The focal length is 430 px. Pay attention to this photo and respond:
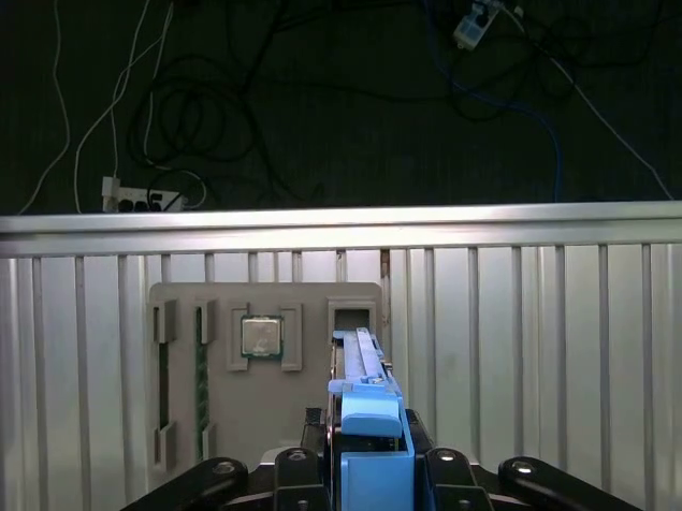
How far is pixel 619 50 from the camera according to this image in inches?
47.37

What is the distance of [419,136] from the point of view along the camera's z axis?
120.2 cm

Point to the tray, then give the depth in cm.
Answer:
(266, 410), 37.1 cm

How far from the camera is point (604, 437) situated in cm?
37.9

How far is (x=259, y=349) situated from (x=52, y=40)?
52.69 inches

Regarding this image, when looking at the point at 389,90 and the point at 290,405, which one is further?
the point at 389,90

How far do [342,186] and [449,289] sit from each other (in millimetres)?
854

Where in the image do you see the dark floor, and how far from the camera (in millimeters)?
(352, 158), 1200 millimeters

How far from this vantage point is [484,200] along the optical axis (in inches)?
47.55

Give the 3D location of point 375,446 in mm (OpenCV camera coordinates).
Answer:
(10, 56, 123)

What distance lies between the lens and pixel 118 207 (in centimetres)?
116.7

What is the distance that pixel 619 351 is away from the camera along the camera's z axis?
14.94 inches

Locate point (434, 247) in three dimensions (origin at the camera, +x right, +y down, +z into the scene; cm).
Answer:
(8.4, -0.7, 38.2)

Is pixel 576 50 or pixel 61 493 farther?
pixel 576 50

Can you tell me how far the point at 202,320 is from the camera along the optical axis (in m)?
0.348

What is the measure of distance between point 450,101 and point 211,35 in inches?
27.69

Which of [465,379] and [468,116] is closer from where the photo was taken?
[465,379]

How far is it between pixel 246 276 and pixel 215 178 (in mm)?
897

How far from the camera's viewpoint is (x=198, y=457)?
0.353 metres
